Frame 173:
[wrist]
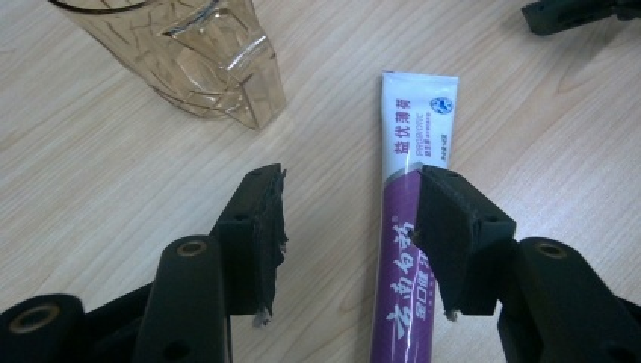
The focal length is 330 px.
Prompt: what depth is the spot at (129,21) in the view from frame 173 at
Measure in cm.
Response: 11.7 cm

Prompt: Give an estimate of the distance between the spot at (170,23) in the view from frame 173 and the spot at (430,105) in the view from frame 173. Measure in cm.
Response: 13.9 cm

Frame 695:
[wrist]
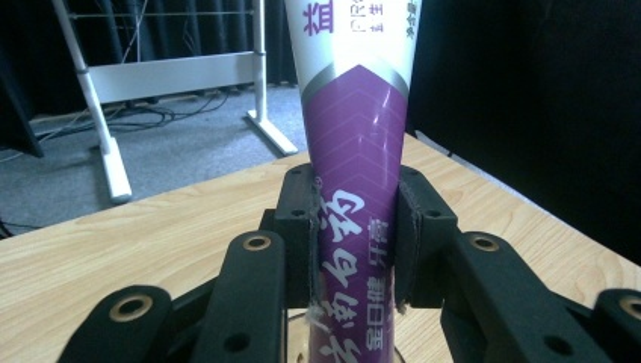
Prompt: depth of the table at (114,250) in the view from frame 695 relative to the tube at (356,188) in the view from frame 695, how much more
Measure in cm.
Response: 23.1 cm

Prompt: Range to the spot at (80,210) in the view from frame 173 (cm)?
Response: 20.1 cm

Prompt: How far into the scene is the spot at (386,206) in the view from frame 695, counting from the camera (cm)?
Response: 9.0 cm

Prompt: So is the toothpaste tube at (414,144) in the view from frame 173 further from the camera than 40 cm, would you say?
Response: no

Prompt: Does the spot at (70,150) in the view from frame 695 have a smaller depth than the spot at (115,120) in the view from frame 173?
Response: no

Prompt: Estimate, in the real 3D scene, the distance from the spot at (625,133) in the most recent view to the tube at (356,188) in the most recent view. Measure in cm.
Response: 81.5 cm

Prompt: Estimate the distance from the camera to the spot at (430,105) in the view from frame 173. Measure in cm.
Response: 19.1 cm

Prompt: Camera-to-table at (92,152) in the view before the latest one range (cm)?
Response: 21.0 cm

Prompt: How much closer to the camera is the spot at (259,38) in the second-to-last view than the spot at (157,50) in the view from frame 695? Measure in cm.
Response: 169.0 cm

